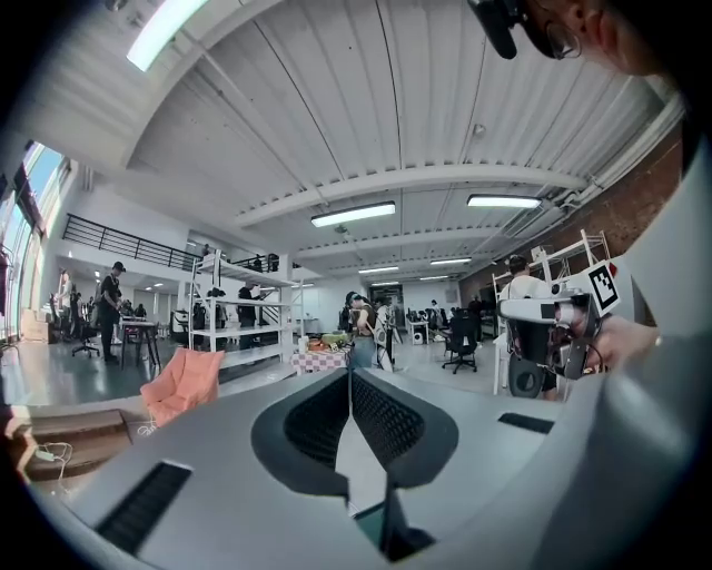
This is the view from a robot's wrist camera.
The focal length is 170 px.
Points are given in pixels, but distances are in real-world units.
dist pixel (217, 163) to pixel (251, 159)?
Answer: 0.43 metres
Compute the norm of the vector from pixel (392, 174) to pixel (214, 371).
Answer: 2.84 metres
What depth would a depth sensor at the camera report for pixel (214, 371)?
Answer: 1.21 metres
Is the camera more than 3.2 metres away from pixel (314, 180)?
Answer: No
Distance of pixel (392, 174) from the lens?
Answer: 1.78 metres
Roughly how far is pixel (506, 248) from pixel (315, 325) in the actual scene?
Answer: 6.22 metres
